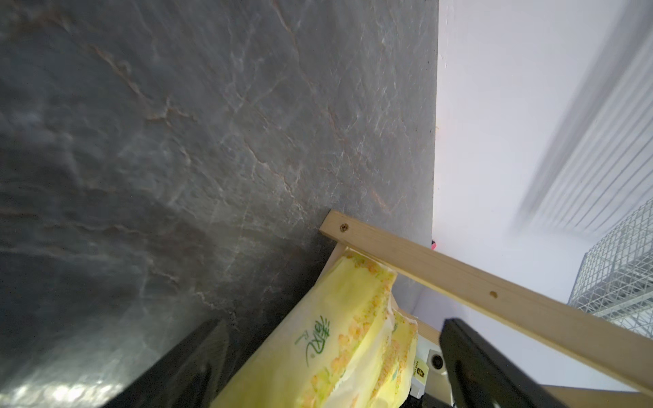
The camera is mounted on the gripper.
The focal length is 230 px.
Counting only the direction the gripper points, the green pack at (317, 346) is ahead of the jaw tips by one centimetre.
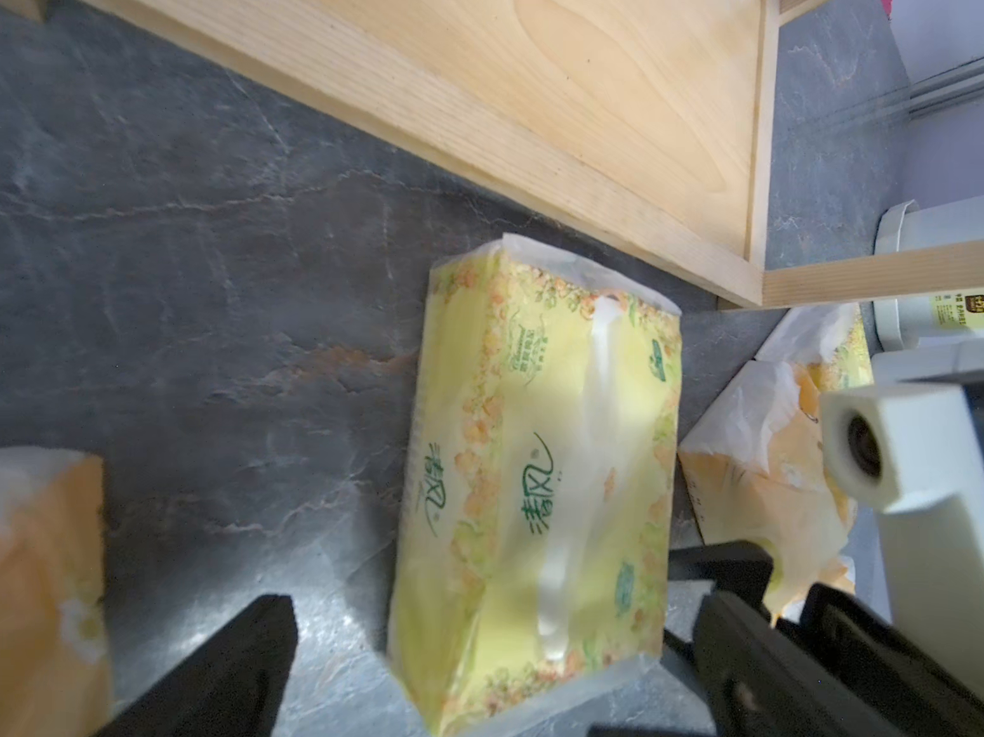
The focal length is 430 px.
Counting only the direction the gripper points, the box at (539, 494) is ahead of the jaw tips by four centimetres.
